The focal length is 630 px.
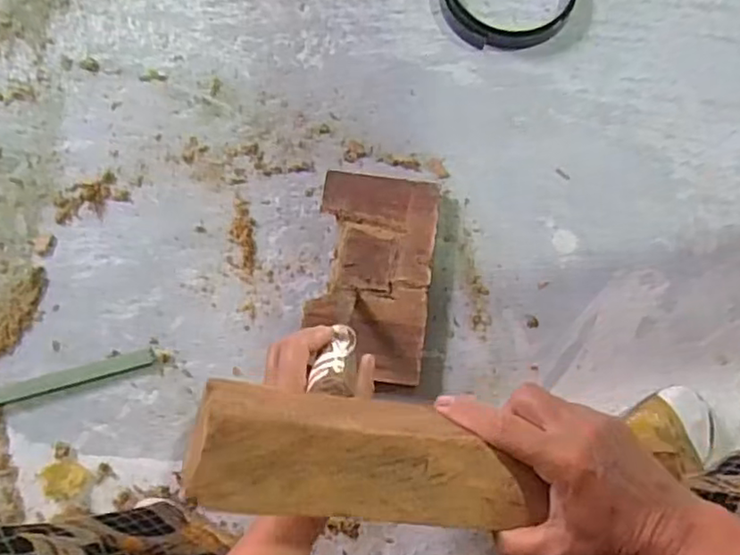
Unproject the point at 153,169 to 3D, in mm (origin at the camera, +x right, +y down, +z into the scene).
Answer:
(-234, -117, 679)

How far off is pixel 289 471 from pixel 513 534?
14.4 cm

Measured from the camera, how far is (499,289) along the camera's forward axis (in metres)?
0.656

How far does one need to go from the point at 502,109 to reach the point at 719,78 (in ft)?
0.823

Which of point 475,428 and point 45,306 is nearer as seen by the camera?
point 475,428

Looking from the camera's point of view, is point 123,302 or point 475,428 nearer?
point 475,428

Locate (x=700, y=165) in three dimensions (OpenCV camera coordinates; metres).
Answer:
(0.362, -0.123, 0.683)

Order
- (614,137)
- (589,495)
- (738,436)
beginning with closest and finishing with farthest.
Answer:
(589,495) < (738,436) < (614,137)

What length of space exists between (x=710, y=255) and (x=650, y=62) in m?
0.234

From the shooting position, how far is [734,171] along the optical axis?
685 millimetres

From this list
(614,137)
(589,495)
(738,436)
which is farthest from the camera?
(614,137)

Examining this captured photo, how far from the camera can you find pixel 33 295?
64.5 cm

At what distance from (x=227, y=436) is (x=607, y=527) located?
214mm

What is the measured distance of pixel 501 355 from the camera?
0.643m

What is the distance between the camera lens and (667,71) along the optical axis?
715 millimetres

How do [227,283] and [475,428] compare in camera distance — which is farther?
[227,283]

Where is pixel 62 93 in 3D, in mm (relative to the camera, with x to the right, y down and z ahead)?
(-341, -205, 696)

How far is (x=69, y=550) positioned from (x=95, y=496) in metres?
0.242

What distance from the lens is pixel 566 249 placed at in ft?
2.184

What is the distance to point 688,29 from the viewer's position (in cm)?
72.0

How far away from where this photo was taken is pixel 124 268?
0.654 metres

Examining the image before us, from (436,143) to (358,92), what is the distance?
0.105 metres

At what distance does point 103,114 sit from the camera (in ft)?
2.273
